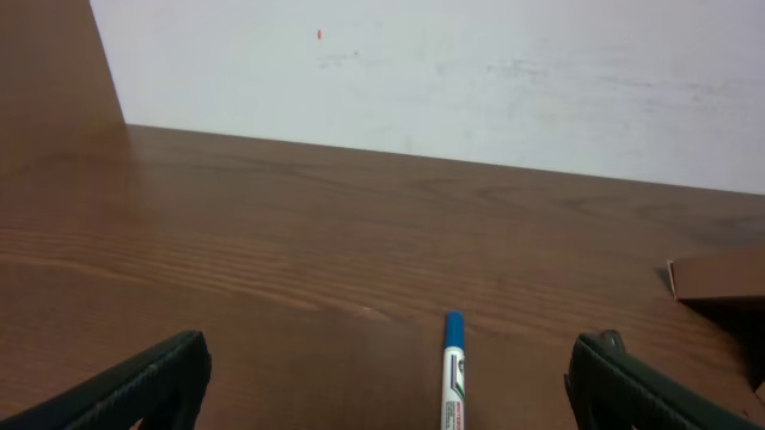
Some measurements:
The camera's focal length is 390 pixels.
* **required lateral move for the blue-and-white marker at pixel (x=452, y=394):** right
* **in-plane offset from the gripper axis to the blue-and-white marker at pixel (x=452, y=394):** right: 44 millimetres / down: 142 millimetres
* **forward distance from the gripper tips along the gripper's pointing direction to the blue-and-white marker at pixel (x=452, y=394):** 104 millimetres
